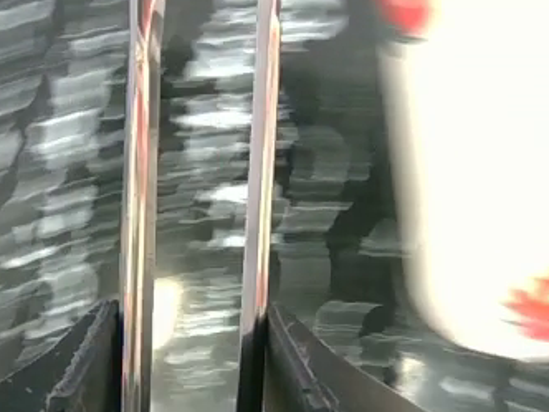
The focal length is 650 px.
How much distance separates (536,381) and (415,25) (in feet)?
0.690

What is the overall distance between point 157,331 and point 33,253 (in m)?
0.101

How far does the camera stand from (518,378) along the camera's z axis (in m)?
0.364

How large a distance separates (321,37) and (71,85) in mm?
167

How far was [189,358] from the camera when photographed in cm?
39.1

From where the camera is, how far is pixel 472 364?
36.8 centimetres

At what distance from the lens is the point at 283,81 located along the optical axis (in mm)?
405

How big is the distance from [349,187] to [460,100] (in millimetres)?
79

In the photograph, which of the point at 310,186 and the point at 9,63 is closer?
the point at 310,186

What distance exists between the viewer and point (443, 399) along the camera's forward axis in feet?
1.206

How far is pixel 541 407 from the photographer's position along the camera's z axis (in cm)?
36.0

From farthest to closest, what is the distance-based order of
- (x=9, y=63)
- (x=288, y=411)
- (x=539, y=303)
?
(x=9, y=63) > (x=539, y=303) > (x=288, y=411)

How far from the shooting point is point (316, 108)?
1.313ft

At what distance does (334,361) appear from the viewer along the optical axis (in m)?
0.105

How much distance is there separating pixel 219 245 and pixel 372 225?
0.303 ft

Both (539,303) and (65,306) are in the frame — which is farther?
(65,306)

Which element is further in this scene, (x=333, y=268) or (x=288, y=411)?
(x=333, y=268)

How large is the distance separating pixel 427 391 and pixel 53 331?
232 millimetres

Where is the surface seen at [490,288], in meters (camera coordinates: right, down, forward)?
(0.117, 0.046, 0.368)

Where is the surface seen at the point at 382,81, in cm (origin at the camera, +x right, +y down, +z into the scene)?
(6.2, -7.2, 39.3)

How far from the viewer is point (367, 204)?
388 mm

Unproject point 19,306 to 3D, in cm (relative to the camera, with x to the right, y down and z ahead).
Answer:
(-17.0, 6.7, 41.2)

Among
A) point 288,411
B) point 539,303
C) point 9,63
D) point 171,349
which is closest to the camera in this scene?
point 288,411
